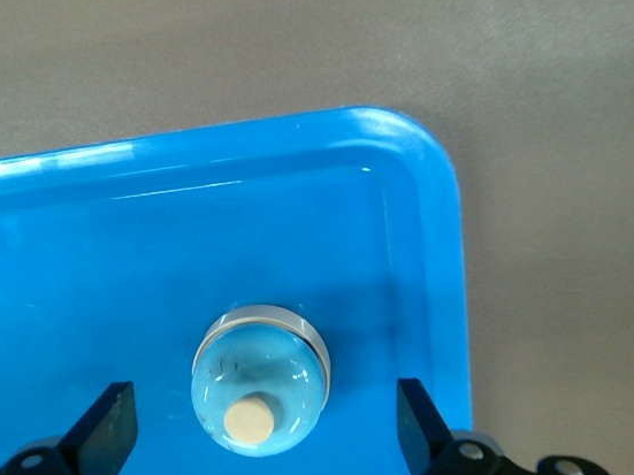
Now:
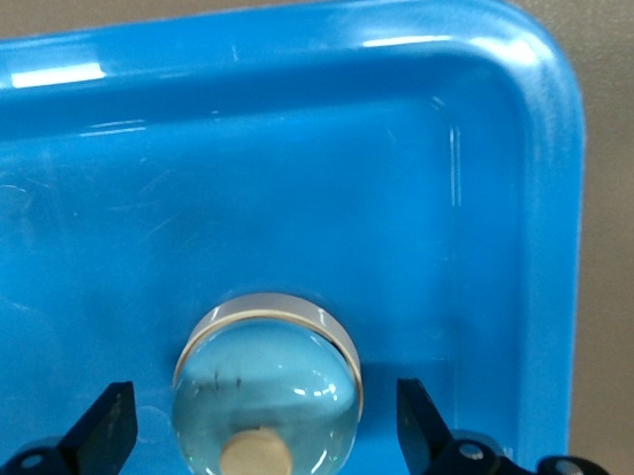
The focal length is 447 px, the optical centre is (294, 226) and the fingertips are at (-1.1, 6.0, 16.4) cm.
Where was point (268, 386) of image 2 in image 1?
[257, 369]
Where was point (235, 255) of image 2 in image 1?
[235, 278]
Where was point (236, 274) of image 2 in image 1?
[236, 291]
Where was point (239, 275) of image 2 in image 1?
[239, 292]
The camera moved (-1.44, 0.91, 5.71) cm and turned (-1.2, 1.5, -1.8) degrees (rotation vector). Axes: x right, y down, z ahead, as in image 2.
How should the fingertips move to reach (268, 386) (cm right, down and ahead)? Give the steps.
Same point in image 1: (257, 369)
Lens distortion: small
Corrected for the turn = (257, 369) rotated by (1.2, -1.5, 1.8) degrees = (241, 358)
Parallax in y = 358 - 386 = -28 px
Pixels from centre = 358 - 226 = 132 px
Depth = (focal length * move down - pixels from centre * move ahead) / parallax = (447 * 0.91 - 132 * 5.71) / (-28) = (406.77 - 753.72) / (-28) = -346.95 / (-28) = 12.4 cm
Right of the camera = (x - centre x) * depth / focal length = (268 - 294) * 12.4 / 447 = -0.7 cm
Down from the camera = (y - centre y) * depth / focal length = (386 - 226) * 12.4 / 447 = 4.4 cm
From the fingertips = (right, down, depth) - fingertips = (-0.7, 4.4, 12.4) - (-1.1, 6.0, 16.4) = (0.4, -1.6, -4.0) cm
Would the fingertips close on that exact spot? no
